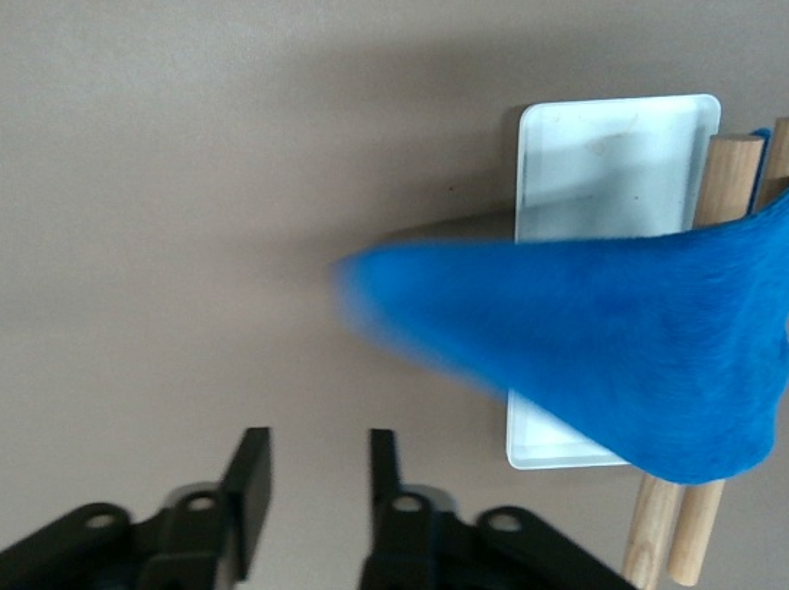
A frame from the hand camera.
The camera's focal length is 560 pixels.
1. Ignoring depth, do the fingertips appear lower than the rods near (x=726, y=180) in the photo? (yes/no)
Yes.
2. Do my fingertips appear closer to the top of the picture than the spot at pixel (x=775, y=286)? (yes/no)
No.
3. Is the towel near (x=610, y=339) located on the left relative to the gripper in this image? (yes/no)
No.
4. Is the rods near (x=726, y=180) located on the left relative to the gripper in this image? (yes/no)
No.
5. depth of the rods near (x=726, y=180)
0.188m.
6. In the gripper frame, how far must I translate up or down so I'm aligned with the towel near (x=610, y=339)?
0.029m up.
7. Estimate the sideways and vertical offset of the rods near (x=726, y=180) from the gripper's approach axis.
0.136m right / 0.091m up.
